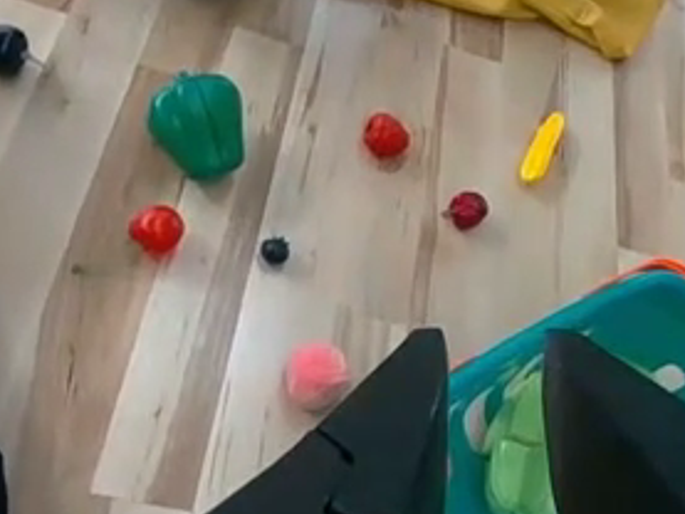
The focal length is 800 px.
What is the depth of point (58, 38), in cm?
44.0
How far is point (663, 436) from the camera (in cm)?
7.4
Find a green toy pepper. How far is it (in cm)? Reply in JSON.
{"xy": [196, 105], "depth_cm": 40.2}
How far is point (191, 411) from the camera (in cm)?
37.5
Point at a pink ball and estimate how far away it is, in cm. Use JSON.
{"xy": [317, 364], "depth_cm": 38.3}
